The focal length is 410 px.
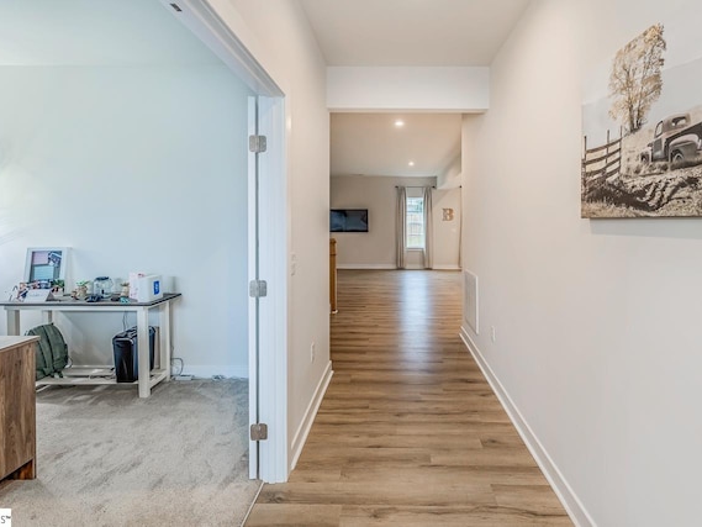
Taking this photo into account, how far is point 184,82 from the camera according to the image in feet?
11.1

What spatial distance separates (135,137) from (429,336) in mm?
3635

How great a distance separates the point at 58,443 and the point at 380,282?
7.49 m

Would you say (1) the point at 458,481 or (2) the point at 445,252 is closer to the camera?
(1) the point at 458,481

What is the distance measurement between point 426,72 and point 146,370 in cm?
324

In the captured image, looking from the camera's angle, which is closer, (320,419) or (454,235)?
(320,419)

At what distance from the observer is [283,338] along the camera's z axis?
2.01m

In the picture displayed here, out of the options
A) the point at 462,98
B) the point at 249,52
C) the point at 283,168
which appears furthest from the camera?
the point at 462,98

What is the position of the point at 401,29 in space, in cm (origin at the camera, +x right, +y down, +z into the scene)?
(34, -156, 271)

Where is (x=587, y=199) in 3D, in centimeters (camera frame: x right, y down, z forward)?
(94, -25, 162)

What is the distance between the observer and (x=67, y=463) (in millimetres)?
2203

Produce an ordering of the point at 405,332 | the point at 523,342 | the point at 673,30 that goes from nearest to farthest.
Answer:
1. the point at 673,30
2. the point at 523,342
3. the point at 405,332

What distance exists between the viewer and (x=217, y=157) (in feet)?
11.2

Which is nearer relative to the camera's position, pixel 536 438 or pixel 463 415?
pixel 536 438

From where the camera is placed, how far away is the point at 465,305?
4.60 metres

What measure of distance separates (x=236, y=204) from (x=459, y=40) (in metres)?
2.11

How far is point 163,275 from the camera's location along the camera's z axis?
3.47 metres

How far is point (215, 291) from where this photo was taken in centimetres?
346

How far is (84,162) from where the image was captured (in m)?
3.40

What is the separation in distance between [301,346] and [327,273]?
1036 millimetres

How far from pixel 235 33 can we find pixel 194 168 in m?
2.25

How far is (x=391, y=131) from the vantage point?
648 cm

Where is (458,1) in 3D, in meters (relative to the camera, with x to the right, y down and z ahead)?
(0.63, -1.55, 2.40)
